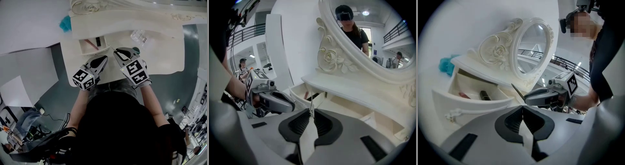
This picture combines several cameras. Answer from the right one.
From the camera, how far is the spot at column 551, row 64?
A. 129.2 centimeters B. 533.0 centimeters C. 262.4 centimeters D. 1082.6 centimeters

C. 262.4 centimeters

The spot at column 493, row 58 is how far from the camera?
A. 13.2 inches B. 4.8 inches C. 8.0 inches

C. 8.0 inches

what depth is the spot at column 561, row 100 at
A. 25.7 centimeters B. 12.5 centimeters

B. 12.5 centimeters

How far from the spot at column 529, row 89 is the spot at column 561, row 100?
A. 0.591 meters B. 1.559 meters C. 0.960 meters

A. 0.591 meters

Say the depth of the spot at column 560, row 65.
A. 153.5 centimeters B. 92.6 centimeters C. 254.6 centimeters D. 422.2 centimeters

C. 254.6 centimeters

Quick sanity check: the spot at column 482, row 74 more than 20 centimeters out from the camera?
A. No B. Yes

A. No

